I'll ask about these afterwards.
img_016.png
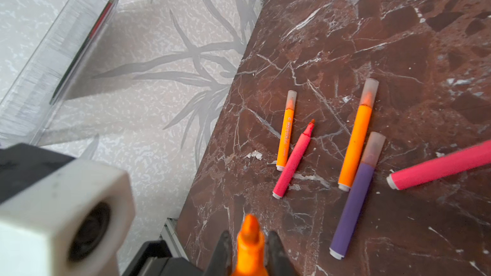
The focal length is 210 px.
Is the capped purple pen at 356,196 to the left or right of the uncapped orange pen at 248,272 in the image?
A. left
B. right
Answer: B.
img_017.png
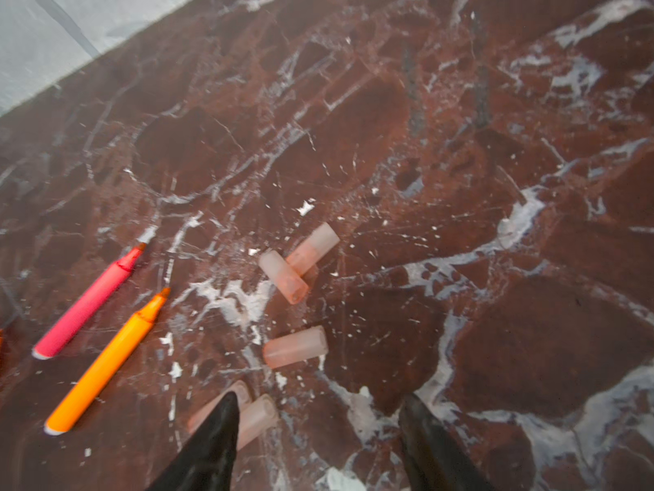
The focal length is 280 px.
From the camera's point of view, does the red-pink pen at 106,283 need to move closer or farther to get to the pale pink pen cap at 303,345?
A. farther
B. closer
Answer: B.
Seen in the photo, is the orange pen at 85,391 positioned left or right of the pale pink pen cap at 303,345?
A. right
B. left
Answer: B.
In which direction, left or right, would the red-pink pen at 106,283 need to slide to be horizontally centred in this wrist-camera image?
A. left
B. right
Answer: B.
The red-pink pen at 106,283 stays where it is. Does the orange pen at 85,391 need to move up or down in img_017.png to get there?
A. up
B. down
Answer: A.
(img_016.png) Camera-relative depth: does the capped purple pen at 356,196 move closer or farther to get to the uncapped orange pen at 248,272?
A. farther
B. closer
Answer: B.
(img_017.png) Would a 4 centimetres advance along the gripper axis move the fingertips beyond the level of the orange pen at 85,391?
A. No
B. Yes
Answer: A.
